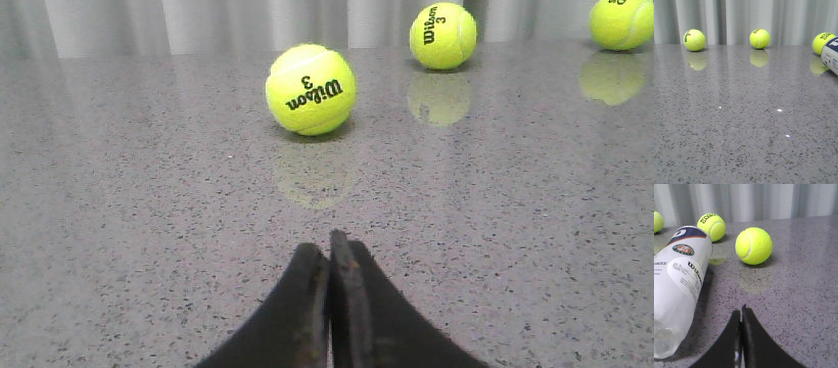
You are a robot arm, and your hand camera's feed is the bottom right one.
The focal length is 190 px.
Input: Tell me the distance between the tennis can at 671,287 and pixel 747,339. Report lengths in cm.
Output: Approximately 12.5 centimetres
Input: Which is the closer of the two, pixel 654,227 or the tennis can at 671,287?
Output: The tennis can at 671,287
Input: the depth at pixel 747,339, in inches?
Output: Approximately 3.2 inches
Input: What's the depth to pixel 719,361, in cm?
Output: Approximately 6.5 centimetres
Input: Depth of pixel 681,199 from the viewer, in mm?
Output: Approximately 587 millimetres
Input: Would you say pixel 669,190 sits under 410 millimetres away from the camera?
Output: No
